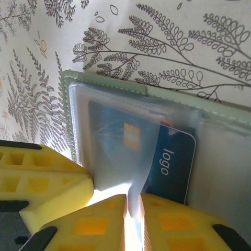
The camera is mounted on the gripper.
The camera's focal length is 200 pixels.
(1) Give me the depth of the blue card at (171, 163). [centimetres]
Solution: 7.7 cm
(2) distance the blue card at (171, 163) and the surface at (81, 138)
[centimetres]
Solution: 6.3 cm
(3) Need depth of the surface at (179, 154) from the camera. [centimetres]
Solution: 7.4 cm
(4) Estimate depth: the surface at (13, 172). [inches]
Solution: 4.0 in
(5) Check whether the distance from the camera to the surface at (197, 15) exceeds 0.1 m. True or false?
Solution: false
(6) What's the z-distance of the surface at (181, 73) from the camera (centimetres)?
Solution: 7.4 cm
